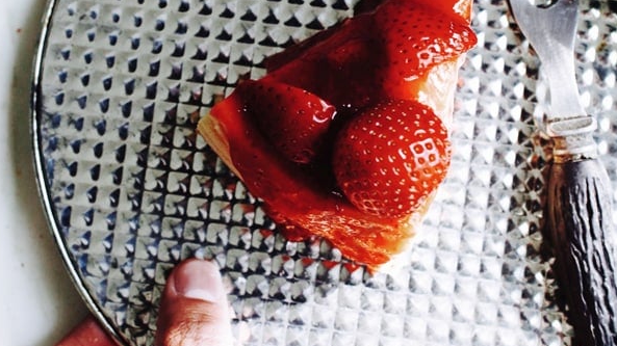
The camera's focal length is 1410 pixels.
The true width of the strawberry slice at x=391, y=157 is 3.8 centimetres.
